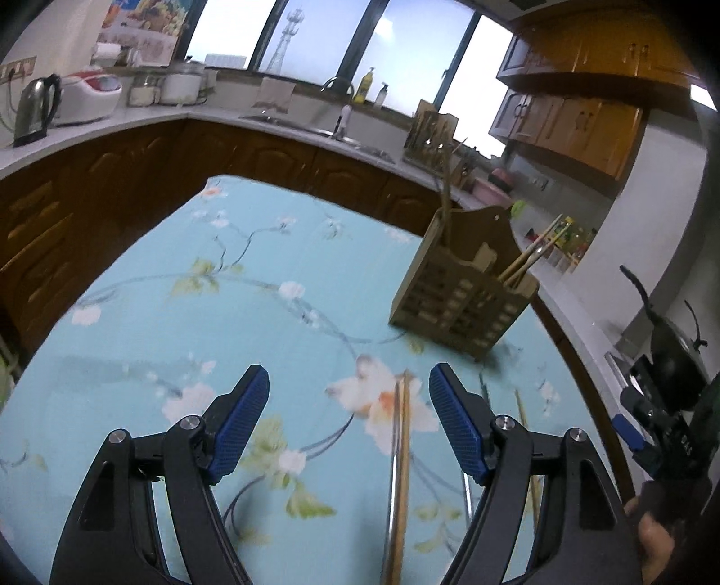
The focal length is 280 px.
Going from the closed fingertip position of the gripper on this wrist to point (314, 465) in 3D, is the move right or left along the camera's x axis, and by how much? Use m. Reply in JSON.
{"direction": "left", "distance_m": 0.024}

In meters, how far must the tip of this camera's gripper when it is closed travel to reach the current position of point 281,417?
0.104

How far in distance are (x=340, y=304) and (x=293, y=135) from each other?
1.064 m

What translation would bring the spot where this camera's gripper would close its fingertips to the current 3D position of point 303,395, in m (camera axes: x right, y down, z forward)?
(-0.037, 0.049, 0.092)

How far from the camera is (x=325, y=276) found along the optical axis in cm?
36.8

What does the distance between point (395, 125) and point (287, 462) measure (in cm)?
181.2

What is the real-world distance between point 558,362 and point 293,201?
633 mm

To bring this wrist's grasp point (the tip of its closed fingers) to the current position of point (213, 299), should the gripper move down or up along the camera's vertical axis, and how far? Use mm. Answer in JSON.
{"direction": "up", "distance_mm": 31}

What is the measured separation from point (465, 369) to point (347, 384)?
0.168 metres

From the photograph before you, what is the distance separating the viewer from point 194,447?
6.2 centimetres

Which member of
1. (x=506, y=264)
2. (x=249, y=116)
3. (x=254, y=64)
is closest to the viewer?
(x=506, y=264)

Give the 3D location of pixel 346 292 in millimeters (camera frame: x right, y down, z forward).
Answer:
(0, -5, 359)

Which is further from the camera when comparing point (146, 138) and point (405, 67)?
point (405, 67)

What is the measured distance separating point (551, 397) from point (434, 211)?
1112 millimetres

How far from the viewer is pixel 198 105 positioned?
1231 mm

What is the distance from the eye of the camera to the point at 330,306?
0.327 metres

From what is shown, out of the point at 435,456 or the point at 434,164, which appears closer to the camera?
the point at 435,456

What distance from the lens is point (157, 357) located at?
18.9cm

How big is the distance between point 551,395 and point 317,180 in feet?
3.966

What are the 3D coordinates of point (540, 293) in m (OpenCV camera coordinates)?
(0.512, -0.006, 0.605)

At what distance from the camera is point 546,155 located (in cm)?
103.4

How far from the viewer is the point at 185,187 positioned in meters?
1.200

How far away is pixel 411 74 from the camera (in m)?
1.411

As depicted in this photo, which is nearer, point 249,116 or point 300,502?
point 300,502

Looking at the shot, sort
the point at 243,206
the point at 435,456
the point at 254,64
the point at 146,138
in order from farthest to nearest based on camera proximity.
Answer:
the point at 254,64, the point at 146,138, the point at 243,206, the point at 435,456

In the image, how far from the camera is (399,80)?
144.3 centimetres

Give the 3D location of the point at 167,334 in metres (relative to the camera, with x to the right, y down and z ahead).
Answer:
(-0.160, 0.035, 0.210)
